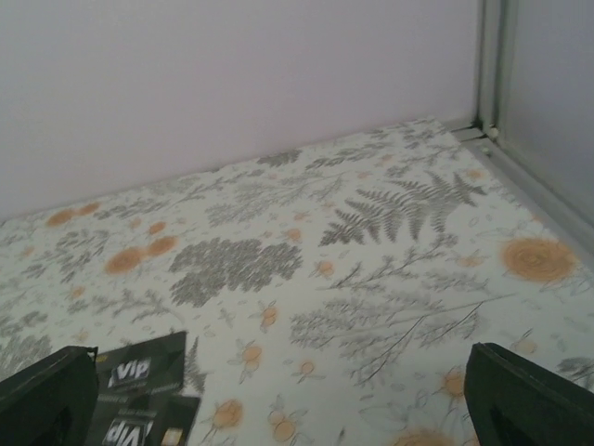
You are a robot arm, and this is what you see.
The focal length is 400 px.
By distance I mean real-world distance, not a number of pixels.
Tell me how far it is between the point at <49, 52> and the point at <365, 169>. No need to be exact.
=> 37 cm
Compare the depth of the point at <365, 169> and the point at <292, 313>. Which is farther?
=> the point at <365, 169>
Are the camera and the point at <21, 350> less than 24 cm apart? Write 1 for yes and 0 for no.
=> 0
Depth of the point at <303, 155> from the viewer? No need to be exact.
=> 50 cm
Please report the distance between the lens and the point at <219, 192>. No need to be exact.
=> 47 cm
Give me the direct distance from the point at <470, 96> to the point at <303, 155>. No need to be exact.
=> 22 cm
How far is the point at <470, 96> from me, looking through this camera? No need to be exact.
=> 50 cm
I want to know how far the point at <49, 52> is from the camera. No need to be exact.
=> 43 cm
